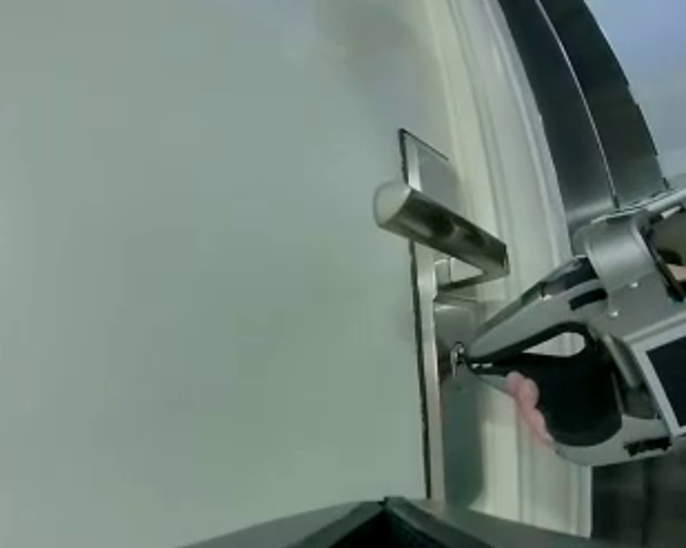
So how far away from us is the metal lever handle at pixel (442, 229) in this picture? -> 6.7 inches
Find which of point (471, 404) and point (203, 493) lies farther from the camera. -> point (471, 404)
Can you tell how far the white door at pixel (65, 287) is from the camera? -> 4.6 inches
What is the direct line distance between point (349, 47) and the metal lever handle at pixel (442, 229)? -> 8.3 inches
